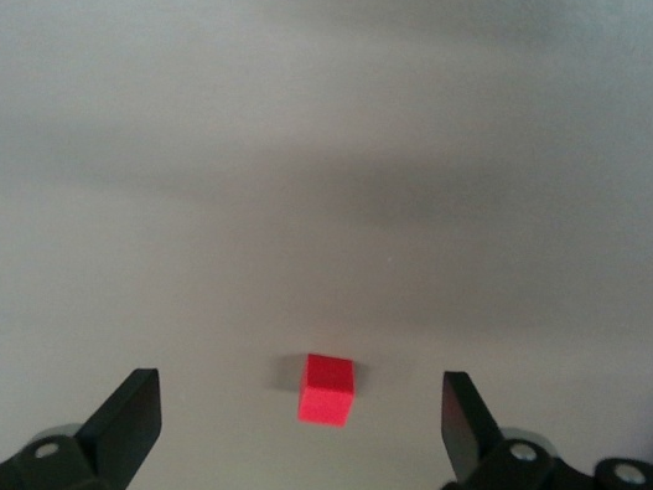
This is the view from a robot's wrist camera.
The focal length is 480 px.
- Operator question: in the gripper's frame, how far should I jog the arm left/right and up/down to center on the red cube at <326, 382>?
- right: 0.006 m / down: 0.072 m
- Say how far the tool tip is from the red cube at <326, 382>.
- 0.194 m
